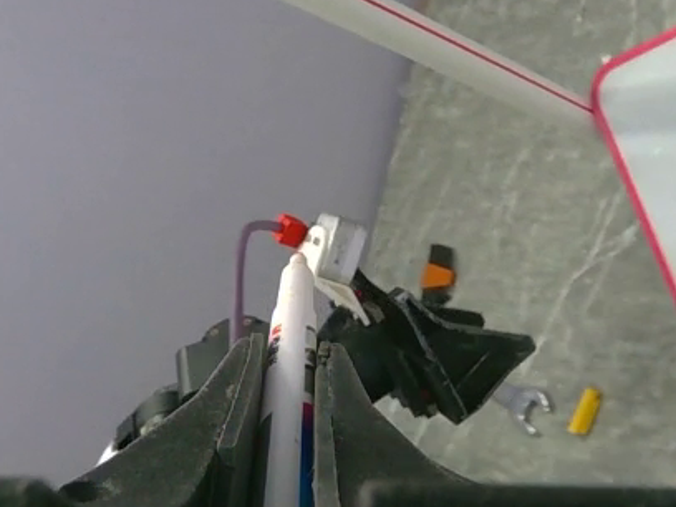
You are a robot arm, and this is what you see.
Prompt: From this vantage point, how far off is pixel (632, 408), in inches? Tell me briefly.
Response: Relative to the camera, pixel (632, 408) sits at a depth of 23.4 in.

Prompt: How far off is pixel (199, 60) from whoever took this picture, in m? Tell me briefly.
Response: Pixel (199, 60) has a depth from the camera of 0.858 m.

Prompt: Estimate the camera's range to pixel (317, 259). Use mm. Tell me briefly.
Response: The camera is separated from pixel (317, 259) by 469 mm.

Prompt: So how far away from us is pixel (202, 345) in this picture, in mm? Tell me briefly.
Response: Relative to the camera, pixel (202, 345) sits at a depth of 453 mm.

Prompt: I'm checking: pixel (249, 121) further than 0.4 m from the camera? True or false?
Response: true

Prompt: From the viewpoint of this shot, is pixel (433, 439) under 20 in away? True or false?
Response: false

